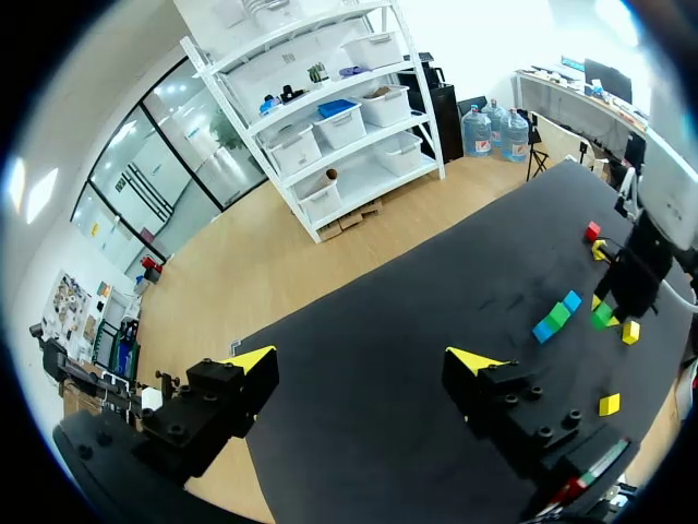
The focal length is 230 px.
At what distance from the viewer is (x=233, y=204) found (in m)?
2.729

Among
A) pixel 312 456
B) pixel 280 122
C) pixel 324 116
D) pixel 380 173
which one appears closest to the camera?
pixel 312 456

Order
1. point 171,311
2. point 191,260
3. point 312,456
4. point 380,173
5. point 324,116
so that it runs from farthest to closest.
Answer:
1. point 191,260
2. point 171,311
3. point 380,173
4. point 324,116
5. point 312,456

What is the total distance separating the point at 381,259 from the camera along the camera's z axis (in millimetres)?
1405

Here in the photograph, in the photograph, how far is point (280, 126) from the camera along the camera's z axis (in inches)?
52.98

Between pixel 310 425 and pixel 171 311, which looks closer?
pixel 310 425

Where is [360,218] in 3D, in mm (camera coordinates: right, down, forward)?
(8, -348, 1641)

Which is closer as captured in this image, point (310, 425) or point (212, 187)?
point (310, 425)

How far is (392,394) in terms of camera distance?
0.321 meters

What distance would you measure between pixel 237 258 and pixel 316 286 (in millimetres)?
1027

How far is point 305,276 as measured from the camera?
152.8 centimetres

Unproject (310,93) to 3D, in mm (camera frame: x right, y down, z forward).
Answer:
(-268, -947, 971)

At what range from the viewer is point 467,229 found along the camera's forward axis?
450mm

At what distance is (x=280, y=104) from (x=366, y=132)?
22.48 inches

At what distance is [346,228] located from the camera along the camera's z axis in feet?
5.466

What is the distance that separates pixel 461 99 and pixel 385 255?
1.693m

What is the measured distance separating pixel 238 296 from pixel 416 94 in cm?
203.3

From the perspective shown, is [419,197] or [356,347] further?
[419,197]

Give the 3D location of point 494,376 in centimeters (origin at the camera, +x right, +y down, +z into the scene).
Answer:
(4.8, 3.9, 6.4)

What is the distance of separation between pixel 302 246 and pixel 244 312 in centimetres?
67.3

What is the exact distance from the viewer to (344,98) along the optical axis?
131.0 cm

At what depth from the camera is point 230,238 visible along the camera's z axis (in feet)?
7.240

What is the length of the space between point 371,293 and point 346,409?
223 millimetres
